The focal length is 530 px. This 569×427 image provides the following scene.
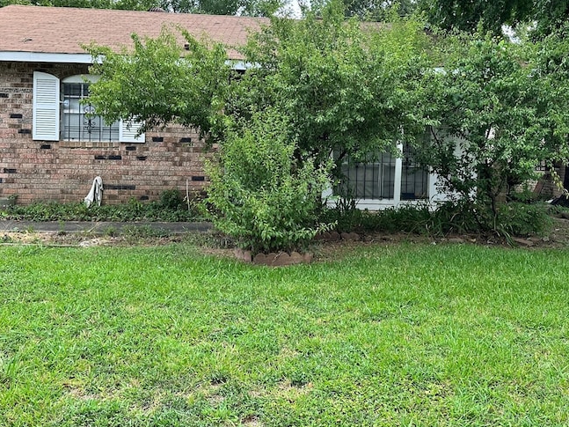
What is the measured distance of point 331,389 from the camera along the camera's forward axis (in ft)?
10.2

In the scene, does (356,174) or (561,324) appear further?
(356,174)

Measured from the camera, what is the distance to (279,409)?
114 inches

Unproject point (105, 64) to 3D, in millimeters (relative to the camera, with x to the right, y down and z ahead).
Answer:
(-2461, -2053, 7275)

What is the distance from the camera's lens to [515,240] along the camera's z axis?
24.2 feet

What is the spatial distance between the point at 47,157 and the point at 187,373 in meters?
7.72

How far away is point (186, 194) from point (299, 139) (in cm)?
375

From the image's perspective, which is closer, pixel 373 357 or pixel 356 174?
pixel 373 357

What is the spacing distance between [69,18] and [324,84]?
781 cm

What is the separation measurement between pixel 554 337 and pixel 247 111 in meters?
4.46

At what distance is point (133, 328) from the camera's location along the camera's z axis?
399cm

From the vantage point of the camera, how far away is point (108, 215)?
354 inches

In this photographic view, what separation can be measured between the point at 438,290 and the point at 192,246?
3.30 metres

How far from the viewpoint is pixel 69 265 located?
5.73 meters

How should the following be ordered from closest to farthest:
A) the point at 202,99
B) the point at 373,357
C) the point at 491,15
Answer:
1. the point at 373,357
2. the point at 202,99
3. the point at 491,15

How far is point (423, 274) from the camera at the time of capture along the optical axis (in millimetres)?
5536

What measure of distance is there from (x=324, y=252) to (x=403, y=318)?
2492mm

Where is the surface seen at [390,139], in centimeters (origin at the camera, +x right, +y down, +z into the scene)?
(133, -93, 649)

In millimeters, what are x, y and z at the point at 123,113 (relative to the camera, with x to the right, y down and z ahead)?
(-2161, -1361, 7162)

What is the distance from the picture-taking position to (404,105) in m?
6.23

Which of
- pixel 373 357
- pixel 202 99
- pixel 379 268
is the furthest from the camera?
pixel 202 99

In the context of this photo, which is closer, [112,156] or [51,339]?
[51,339]

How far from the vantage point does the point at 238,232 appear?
5.78 metres
